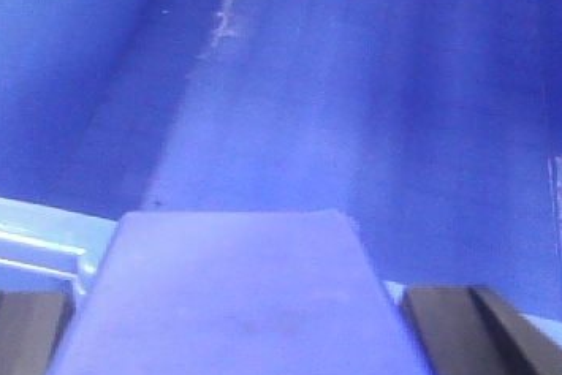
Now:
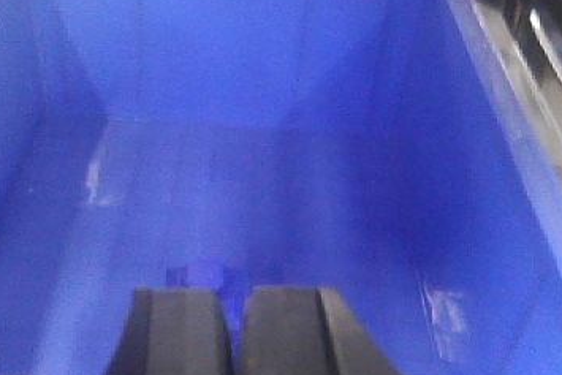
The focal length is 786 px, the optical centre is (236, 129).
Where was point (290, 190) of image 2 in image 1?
[423, 41]
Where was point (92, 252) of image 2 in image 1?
[219, 75]
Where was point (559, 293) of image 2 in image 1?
out of view
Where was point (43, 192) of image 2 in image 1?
[177, 14]
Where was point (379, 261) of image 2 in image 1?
[508, 120]
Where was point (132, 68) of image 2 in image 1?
out of view
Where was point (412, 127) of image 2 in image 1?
out of view
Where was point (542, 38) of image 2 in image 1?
out of view
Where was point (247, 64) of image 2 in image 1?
out of view
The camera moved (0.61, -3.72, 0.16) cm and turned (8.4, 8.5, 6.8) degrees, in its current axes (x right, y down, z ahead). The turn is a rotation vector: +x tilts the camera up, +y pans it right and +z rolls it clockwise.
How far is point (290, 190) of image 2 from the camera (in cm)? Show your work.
Match in image 1: (423, 41)
Lens distortion: small
Without the rotation = (423, 41) rotated by (-8.4, -8.5, -6.8) degrees = (298, 143)
Disparity in y = 143 - 190 = -47 px
Pixels from centre = 143 - 129 = 14 px
Depth = (focal length · move down - pixels from centre · move ahead) / disparity = (786 · (-3.72) - 14 · 0.16) / (-47) = (-2923.92 - 2.24) / (-47) = -2926.16 / (-47) = 62.3 cm
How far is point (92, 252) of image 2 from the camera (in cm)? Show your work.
Match in image 1: (219, 75)
Lens distortion: small
Without the rotation = (219, 75) rotated by (-8.4, -8.5, -6.8) degrees = (102, 200)
Disparity in y = 200 - 252 = -52 px
Pixels from centre = 200 - 129 = 71 px
Depth = (focal length · move down - pixels from centre · move ahead) / disparity = (786 · (-3.72) - 71 · 0.16) / (-52) = (-2923.92 - 11.36) / (-52) = -2935.28 / (-52) = 56.4 cm
